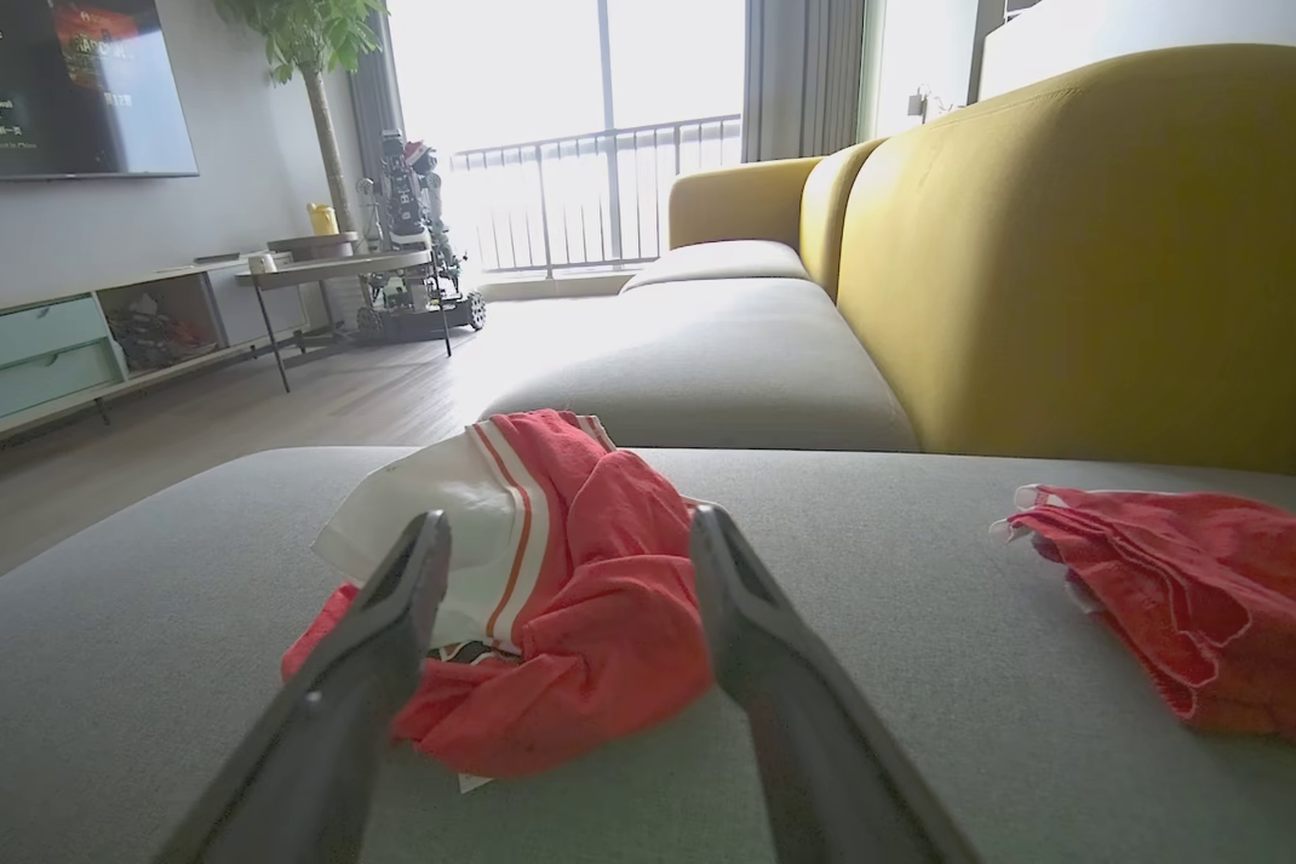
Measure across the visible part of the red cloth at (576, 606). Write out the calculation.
True span: about 15.3 cm
Opposite edges: (535, 770), (616, 451)
Span in pixels = sqrt((616 - 535)^2 + (770 - 451)^2) = 329 px
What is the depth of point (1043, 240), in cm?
52.9
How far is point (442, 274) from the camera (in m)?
3.230
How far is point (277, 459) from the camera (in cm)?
66.1
